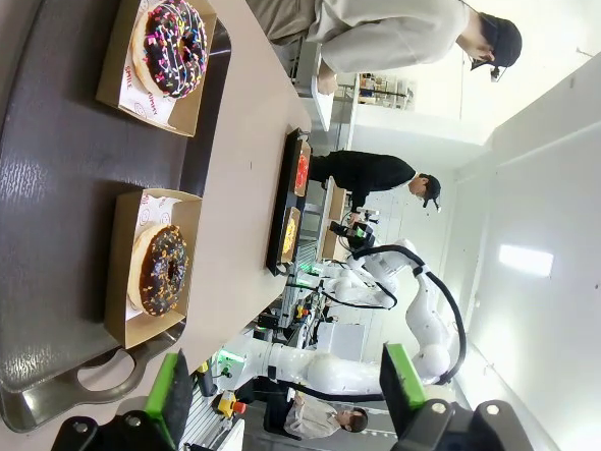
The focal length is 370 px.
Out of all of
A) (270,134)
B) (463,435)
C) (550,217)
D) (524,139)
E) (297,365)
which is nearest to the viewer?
(463,435)

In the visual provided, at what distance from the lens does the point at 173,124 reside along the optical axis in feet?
1.175

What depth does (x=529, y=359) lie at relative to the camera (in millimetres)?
2365

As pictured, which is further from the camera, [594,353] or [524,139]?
[524,139]

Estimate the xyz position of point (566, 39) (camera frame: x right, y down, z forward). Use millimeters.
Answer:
(2219, -1569, 2221)

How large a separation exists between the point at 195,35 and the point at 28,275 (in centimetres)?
25.5

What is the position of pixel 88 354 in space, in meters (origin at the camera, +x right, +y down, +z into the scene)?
(-0.195, 0.118, 0.287)

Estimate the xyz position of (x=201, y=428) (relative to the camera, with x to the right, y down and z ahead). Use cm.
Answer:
(-30.7, 62.8, 100.1)

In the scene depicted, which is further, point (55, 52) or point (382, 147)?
point (382, 147)

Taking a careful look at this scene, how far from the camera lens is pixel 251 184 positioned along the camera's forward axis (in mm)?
733

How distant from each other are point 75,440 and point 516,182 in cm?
383.9

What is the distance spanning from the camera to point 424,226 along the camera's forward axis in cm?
456.7

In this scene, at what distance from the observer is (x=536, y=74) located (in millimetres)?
2982

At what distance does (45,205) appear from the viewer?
0.223 meters

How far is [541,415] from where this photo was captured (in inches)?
77.43

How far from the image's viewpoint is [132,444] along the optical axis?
78mm

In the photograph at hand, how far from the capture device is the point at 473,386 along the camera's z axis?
10.292 feet

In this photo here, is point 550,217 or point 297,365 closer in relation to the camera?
point 297,365

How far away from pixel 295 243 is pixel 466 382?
3174mm

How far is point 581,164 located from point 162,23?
9.448 feet

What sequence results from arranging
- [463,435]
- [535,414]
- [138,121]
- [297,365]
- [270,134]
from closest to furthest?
[463,435], [138,121], [270,134], [297,365], [535,414]

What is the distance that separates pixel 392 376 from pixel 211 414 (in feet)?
3.890

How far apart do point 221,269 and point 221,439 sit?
838 millimetres
